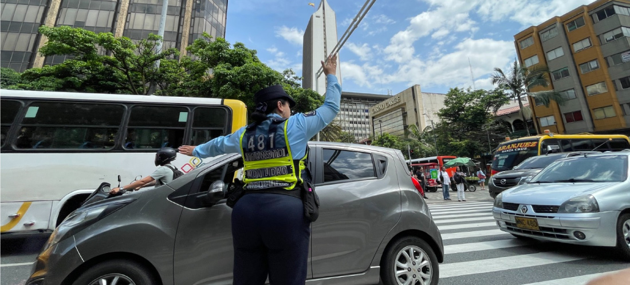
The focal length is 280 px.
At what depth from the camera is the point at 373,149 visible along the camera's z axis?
3100 mm

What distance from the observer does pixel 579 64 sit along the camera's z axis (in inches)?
1181

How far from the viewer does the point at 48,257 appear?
7.15ft

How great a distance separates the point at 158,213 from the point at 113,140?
4.13 meters

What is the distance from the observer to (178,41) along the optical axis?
30.4 m

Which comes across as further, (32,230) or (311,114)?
(32,230)

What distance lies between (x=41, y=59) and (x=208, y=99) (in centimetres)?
3151

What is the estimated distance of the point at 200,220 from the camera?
240cm

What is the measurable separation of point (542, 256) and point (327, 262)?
357cm

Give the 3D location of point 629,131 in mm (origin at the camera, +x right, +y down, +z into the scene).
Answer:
(29818, -1004, 26594)

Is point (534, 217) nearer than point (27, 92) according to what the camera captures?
Yes

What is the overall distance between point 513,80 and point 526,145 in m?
20.0

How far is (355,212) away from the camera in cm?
268

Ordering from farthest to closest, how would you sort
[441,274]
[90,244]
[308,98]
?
1. [308,98]
2. [441,274]
3. [90,244]

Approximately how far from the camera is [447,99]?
35.2 m

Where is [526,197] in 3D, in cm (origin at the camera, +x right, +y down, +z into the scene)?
(329, 86, 438)

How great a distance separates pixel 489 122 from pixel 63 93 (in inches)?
1403

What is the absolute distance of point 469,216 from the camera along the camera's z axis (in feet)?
26.5

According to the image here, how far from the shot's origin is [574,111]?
2992 cm

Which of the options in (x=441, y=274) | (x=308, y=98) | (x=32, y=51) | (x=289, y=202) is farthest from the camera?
(x=32, y=51)

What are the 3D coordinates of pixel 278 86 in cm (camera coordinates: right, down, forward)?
(-26, -41, 204)

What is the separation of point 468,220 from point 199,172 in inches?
281

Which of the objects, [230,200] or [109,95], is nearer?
[230,200]
